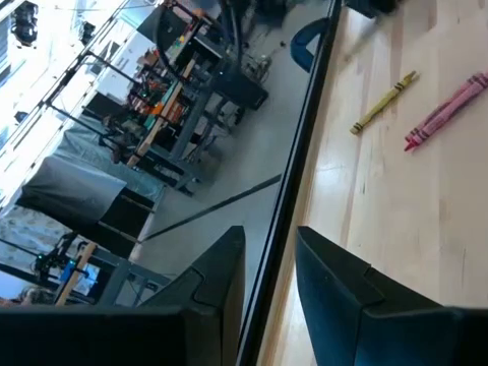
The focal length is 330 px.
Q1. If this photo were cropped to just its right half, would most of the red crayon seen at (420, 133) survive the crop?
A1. Yes.

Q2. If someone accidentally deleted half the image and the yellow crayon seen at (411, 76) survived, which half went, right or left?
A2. Left.

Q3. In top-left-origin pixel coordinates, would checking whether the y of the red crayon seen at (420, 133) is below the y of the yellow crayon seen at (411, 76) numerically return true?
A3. No.

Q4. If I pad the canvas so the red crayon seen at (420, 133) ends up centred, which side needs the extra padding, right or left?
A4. Right.

